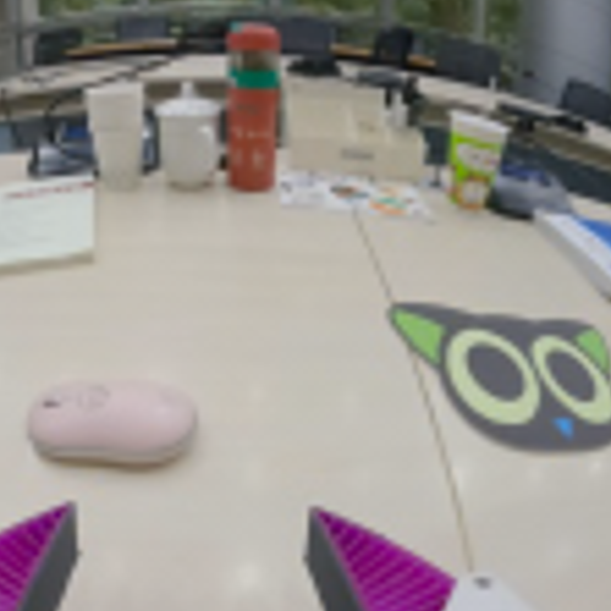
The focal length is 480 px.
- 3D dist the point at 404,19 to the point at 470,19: 34.9 inches
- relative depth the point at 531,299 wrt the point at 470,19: -167.6 inches
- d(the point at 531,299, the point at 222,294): 13.0 inches
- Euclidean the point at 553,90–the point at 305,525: 171.4 inches
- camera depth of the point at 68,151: 25.1 inches
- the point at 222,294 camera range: 16.5 inches
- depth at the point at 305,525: 9.7 inches
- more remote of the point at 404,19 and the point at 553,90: the point at 404,19
